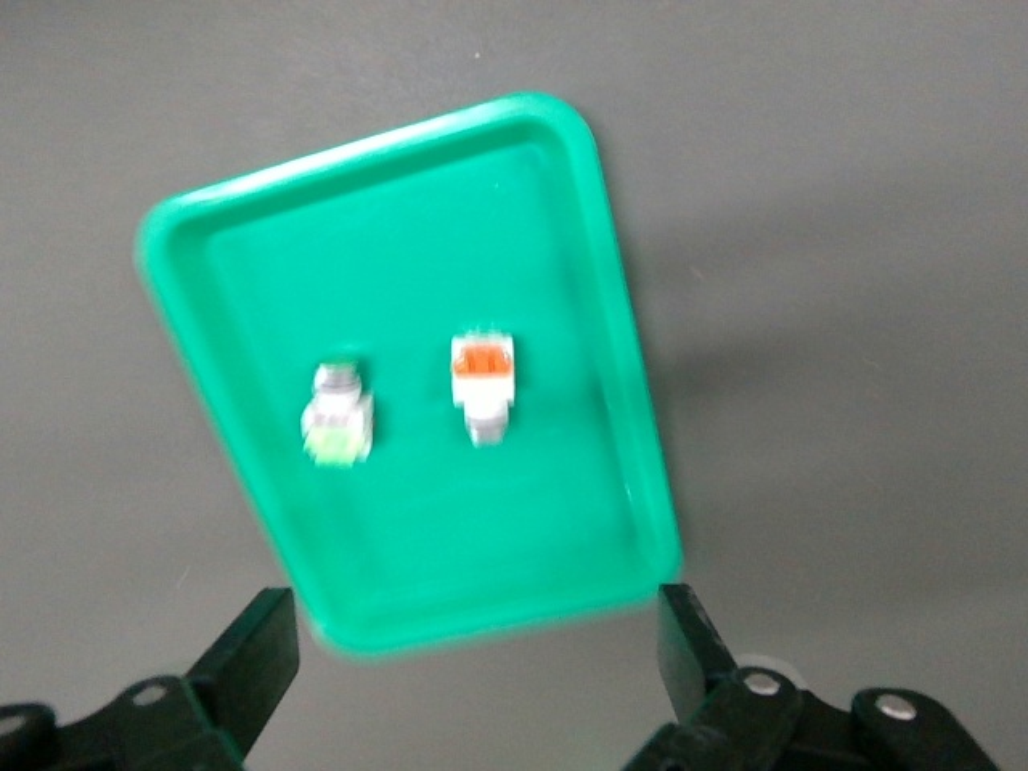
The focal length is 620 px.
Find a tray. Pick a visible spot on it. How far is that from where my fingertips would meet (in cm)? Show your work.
Where the fingertips would meet: pixel (479, 627), depth: about 16.4 cm
Tray: pixel (418, 208), depth: about 36.6 cm
Ahead = object depth - fingertip depth = 36.6 - 16.4 = 20.2 cm
Right of the fingertips: about -4.9 cm
Down from the fingertips: about -17.1 cm
Straight-line distance = sqrt(ahead^2 + right^2 + down^2) = sqrt(20.2^2 + (-4.9)^2 + (-17.1)^2) = 26.9 cm
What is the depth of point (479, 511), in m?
0.44
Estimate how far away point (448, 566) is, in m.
0.46
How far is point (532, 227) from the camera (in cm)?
36.9
